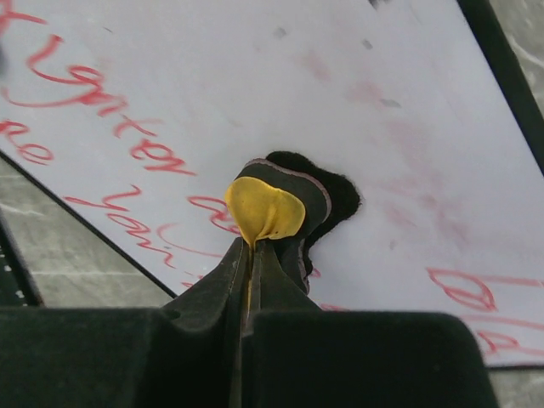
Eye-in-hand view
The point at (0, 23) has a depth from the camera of 14 cm.
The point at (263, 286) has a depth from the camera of 9 cm.
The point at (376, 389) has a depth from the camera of 3 cm.
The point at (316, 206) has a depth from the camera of 14 cm.
